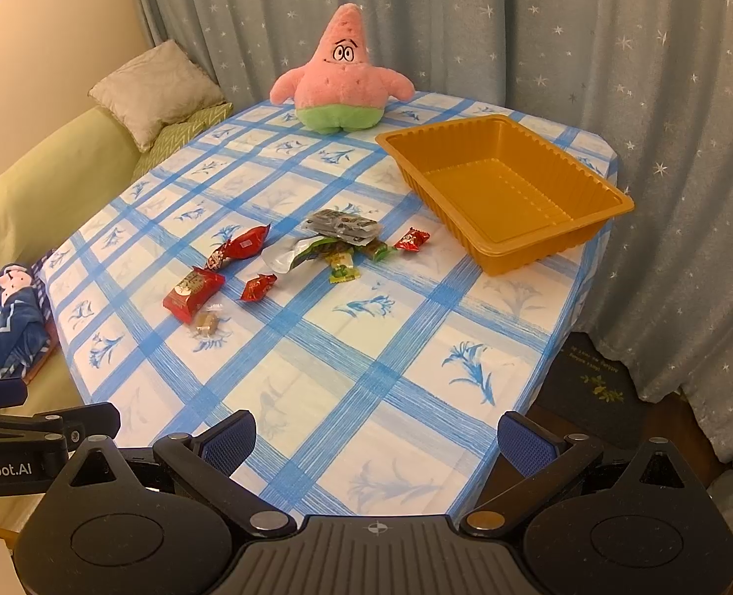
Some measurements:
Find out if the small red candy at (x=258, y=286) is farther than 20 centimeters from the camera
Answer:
yes
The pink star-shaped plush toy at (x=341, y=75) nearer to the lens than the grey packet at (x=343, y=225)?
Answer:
no
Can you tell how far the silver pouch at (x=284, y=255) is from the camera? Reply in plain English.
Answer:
The distance from the camera to the silver pouch at (x=284, y=255) comes out to 38.3 centimeters.
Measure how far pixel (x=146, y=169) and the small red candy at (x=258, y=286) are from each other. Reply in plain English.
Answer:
In the real scene, pixel (x=146, y=169) and the small red candy at (x=258, y=286) are separated by 110.1 centimeters, point to point.
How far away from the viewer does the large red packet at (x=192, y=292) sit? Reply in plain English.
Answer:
Seen from the camera, the large red packet at (x=192, y=292) lies at a depth of 36.8 centimeters.
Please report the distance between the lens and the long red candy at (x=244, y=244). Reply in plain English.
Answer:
The camera sees the long red candy at (x=244, y=244) at a depth of 41.7 centimeters.
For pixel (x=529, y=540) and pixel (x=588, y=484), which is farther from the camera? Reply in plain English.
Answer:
In this photo, of pixel (x=529, y=540) and pixel (x=588, y=484), the more distant one is pixel (x=588, y=484).
